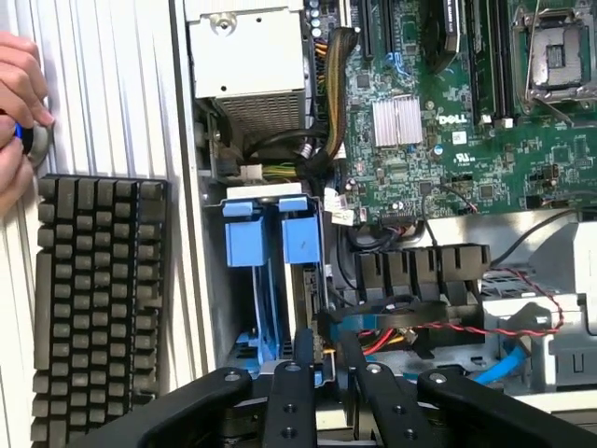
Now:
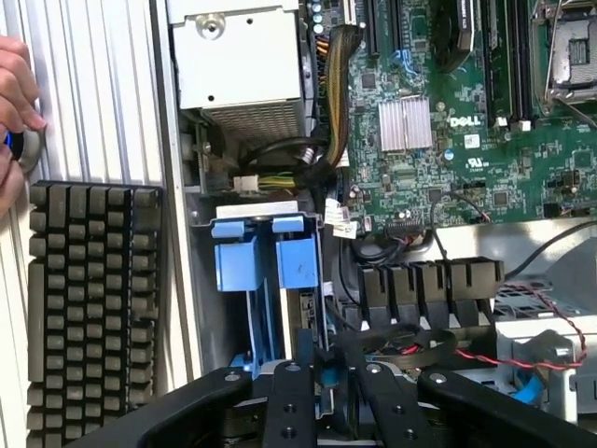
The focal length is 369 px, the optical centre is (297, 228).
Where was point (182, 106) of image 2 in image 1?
[197, 95]
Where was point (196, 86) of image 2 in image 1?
[210, 77]
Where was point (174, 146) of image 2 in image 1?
[190, 131]
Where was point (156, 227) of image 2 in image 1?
[160, 219]
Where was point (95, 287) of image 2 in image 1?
[102, 276]
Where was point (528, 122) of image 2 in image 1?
[510, 120]
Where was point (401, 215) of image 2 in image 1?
[394, 206]
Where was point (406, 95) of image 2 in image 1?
[398, 94]
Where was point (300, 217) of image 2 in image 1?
[304, 198]
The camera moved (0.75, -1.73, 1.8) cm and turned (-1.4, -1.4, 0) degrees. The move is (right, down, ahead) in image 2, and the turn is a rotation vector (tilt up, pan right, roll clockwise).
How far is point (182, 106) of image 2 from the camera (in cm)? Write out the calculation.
Match in image 1: (197, 95)
Lens distortion: small
Without the rotation = (197, 95) rotated by (1.4, 1.4, 0) degrees = (206, 86)
Shift in x = 206 − 182 = 24 px
Pixels from centre = 206 − 297 = -91 px
Depth = (focal length × move right − pixels from centre × move ahead) / shift = (369 × 0.75 − (-91) × 1.8) / 24 = (276.75 − (-163.8)) / 24 = 440.55 / 24 = 18.4 cm
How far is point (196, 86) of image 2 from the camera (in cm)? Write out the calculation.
Match in image 1: (210, 77)
Lens distortion: small
Without the rotation = (210, 77) rotated by (1.4, 1.4, 0) degrees = (219, 67)
Shift in x = 219 − 196 = 23 px
Pixels from centre = 219 − 297 = -78 px
Depth = (focal length × move right − pixels from centre × move ahead) / shift = (369 × 0.75 − (-78) × 1.8) / 23 = (276.75 − (-140.4)) / 23 = 417.15 / 23 = 18.1 cm
